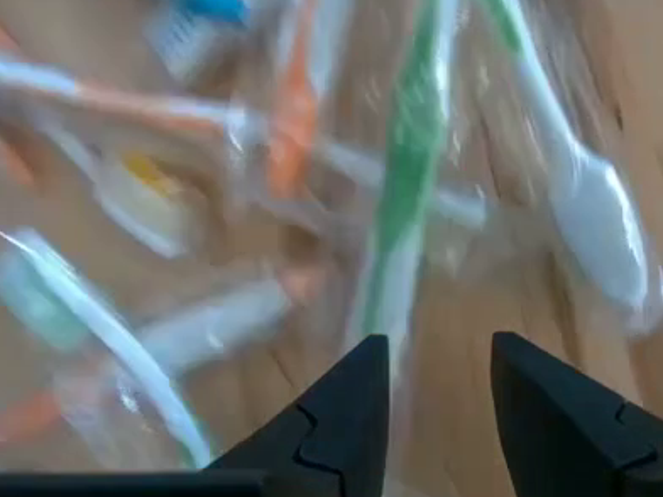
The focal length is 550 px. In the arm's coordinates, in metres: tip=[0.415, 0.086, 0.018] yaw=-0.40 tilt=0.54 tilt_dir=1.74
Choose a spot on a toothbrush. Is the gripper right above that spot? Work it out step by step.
Toothbrush: at (421, 95)
Spot straight below the gripper: (468, 344)
Offset right in the image: about -0.010 m
Offset up in the image: about 0.060 m
Image right, in the arm's axes = (cos(yaw), sin(yaw)) = (cos(-0.40), sin(-0.40)) = (0.921, -0.389)
Image up, in the arm's axes = (-sin(yaw), cos(yaw)) = (0.389, 0.921)
Move = offset right * image right + offset up * image up = -0.010 * (0.921, -0.389) + 0.060 * (0.389, 0.921) = (0.014, 0.059) m
New position = tip + move = (0.415, 0.086) + (0.014, 0.059) = (0.429, 0.145) m
Length of the move = sqrt(0.014^2 + 0.059^2) = 0.061 m
Lined up (within 0.02 m)? 0.061 >= 0.02, so no
